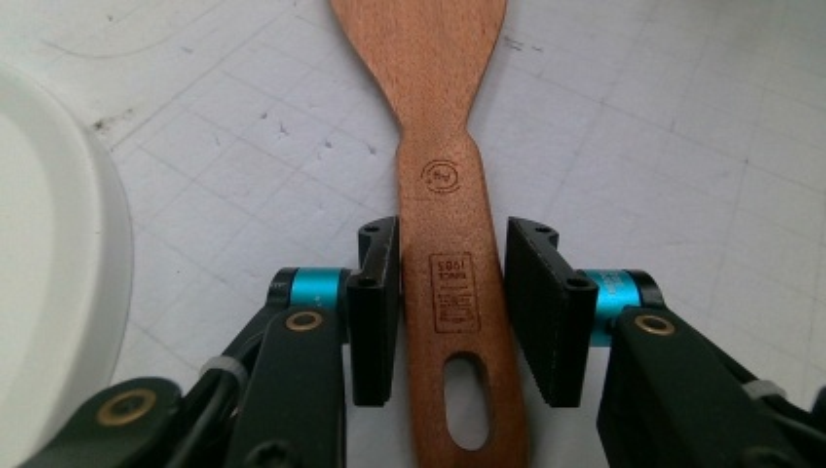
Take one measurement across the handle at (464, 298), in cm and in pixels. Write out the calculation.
Physical size ≈ 2.1 cm
Endpoints: (405, 303), (502, 295)
Apparent size = √((502 − 405)² + (303 − 295)²) = 97 px
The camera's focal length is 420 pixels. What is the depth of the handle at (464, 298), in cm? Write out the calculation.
Distance from the camera = focal length × physical size / apparent size = 420 × 2.1 / 97 = 9.1 cm
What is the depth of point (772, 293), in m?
0.113
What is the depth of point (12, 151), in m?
0.117
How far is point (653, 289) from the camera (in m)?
0.076
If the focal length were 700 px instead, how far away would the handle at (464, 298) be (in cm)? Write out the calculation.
Distance from the camera = focal length × physical size / apparent size = 700 × 2.1 / 97 = 15.2 cm
